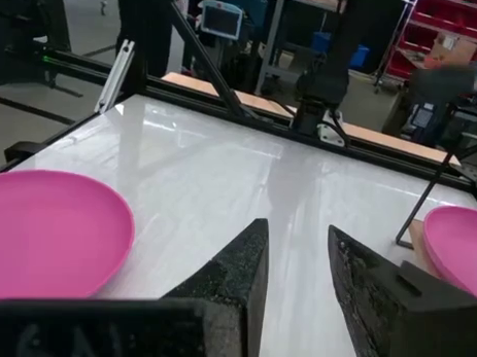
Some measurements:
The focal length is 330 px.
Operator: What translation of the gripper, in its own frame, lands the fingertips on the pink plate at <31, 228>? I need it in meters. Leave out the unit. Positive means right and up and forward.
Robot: (-0.25, -0.12, 0.20)
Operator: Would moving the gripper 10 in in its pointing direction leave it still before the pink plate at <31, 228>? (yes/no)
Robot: No
